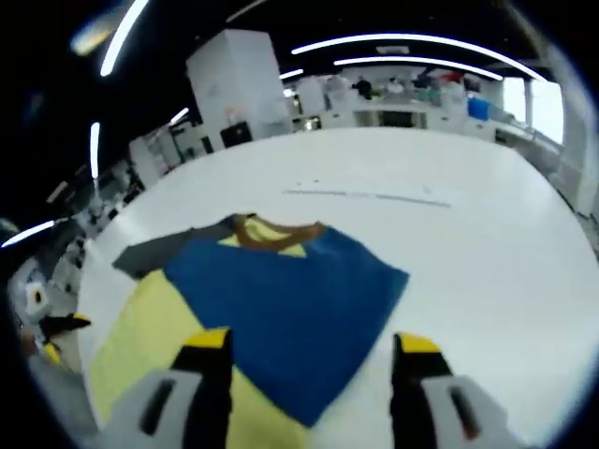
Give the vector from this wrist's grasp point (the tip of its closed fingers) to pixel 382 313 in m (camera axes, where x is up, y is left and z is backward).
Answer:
(-0.004, -0.049, -0.017)

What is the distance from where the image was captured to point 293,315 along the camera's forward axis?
158 mm

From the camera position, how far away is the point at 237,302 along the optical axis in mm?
179

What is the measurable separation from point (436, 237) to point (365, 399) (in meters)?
0.188

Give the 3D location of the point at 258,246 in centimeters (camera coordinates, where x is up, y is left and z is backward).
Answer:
(-0.6, 6.2, -24.1)

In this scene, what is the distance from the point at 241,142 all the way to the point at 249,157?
1.884 metres

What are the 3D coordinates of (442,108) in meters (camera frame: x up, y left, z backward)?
(1.302, -1.303, -1.237)

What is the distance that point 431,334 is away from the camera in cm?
12.2

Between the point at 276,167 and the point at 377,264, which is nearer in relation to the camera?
the point at 377,264

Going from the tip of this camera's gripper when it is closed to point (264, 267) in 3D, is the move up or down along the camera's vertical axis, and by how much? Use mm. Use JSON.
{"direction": "up", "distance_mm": 28}

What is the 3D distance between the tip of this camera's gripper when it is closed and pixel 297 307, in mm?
42

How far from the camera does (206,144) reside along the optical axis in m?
2.664

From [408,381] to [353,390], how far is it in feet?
0.240

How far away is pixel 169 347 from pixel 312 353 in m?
0.148

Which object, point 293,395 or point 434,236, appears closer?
point 293,395

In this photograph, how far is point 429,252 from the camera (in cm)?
18.4

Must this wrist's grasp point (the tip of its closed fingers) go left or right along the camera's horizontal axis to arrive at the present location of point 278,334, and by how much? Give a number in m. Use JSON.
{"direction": "left", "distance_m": 0.035}

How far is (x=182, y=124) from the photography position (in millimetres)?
3923

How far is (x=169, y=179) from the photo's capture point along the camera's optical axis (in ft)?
3.207

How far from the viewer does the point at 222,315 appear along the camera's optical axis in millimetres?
169

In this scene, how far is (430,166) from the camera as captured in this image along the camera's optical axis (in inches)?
13.20

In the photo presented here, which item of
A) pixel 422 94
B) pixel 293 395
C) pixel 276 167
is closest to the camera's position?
pixel 293 395

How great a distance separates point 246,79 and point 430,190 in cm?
283.3

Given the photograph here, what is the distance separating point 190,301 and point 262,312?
9.7 cm

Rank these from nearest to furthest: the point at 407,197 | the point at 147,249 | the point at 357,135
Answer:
the point at 407,197 → the point at 147,249 → the point at 357,135

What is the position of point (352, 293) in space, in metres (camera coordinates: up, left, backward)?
(-0.045, -0.039, -0.165)

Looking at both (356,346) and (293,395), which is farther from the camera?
(356,346)
